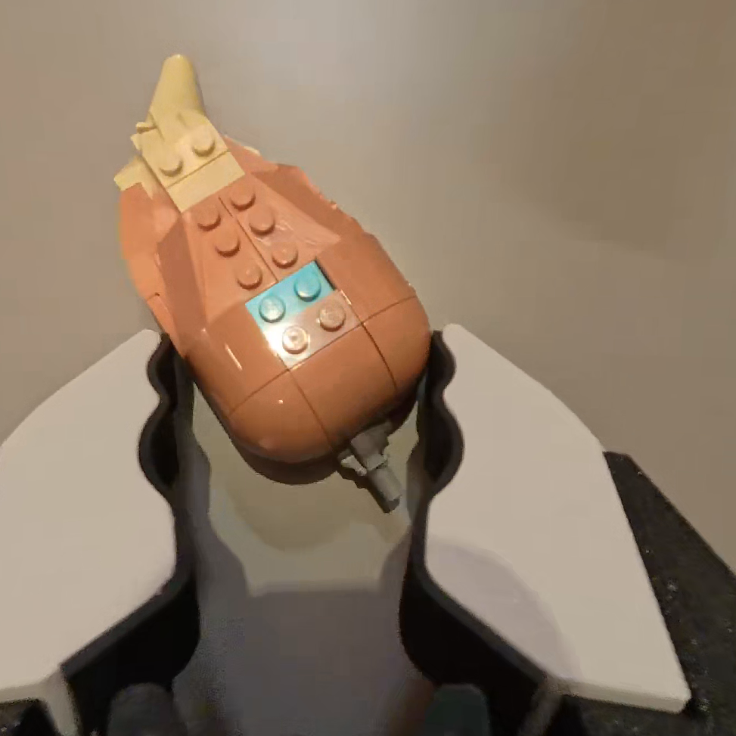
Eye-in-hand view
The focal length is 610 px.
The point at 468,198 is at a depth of 6.2 inches.
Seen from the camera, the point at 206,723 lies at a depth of 5.0 inches.
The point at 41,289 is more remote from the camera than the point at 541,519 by 2.3 inches.
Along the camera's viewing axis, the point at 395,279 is 4.8 inches out.
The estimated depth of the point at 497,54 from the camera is 6.5 inches.
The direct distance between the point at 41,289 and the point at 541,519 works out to 4.9 inches.
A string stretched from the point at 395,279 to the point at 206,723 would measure 4.1 inches.
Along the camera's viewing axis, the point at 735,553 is 5.8 inches out.
